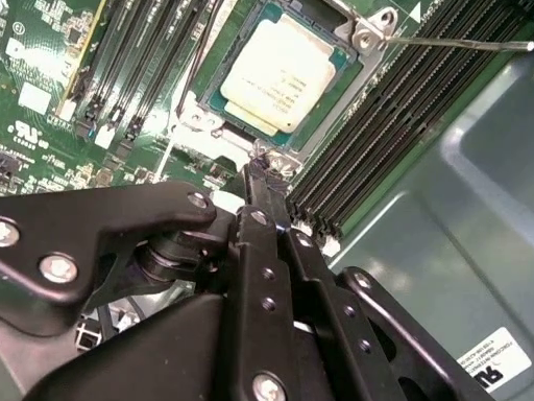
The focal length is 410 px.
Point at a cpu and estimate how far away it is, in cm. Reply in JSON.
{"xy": [284, 69], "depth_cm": 18.6}
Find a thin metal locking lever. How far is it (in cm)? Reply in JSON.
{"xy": [454, 43], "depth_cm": 14.4}
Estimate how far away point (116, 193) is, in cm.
9.8
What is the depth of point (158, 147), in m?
0.215
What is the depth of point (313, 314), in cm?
9.8
